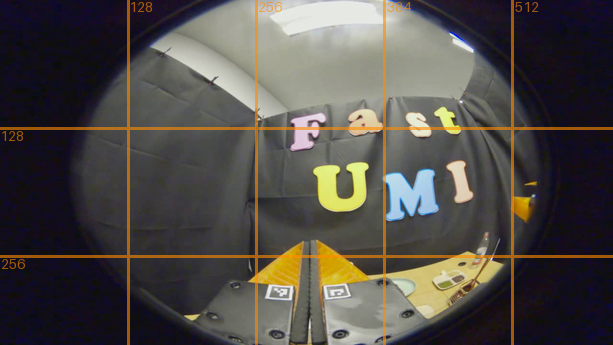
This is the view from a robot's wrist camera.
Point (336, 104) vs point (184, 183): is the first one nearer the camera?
No
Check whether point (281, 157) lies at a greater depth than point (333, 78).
No
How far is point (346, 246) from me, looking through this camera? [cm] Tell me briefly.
Maybe 77.8 cm.
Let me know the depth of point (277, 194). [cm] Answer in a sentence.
That's 103.5 cm.
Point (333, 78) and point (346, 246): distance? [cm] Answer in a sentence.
I get 271.7 cm.
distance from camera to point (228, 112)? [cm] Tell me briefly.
Roughly 102.3 cm.
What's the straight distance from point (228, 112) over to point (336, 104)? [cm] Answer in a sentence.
That's roughly 89.7 cm.
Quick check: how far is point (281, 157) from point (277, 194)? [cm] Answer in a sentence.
My estimate is 32.3 cm.
